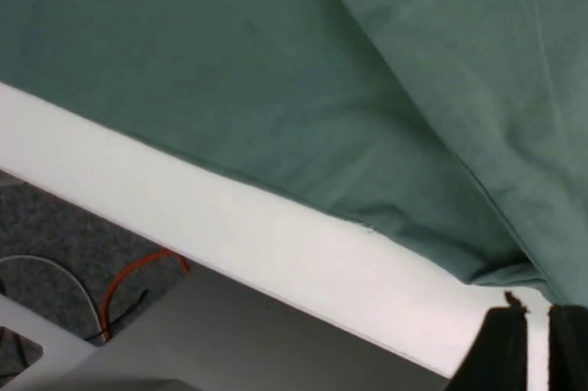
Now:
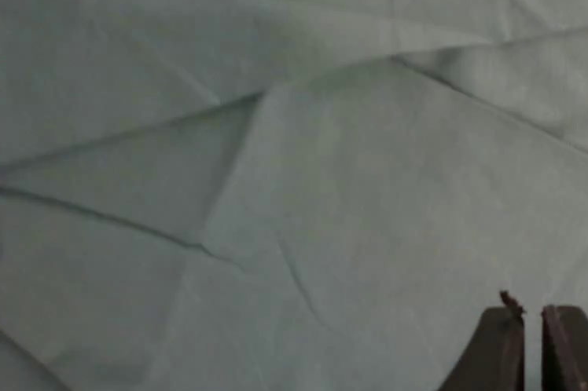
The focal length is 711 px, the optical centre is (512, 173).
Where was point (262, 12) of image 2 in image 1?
out of view
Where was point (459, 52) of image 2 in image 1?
out of view
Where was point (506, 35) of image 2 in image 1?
out of view
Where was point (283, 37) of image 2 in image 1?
out of view
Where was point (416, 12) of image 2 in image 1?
out of view
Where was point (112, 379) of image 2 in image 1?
[378, 22]
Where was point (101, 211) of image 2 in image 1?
out of view
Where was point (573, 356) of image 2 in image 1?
on the gripper
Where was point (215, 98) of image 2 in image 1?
out of view
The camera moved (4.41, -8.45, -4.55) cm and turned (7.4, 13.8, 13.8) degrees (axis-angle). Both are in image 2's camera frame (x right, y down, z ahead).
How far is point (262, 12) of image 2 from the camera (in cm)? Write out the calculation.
In image 1: out of view, so can't triangulate
Depth by eye ~ 29.4 cm
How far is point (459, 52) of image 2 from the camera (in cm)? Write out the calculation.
In image 1: out of view, so can't triangulate
Depth by eye ~ 29.8 cm
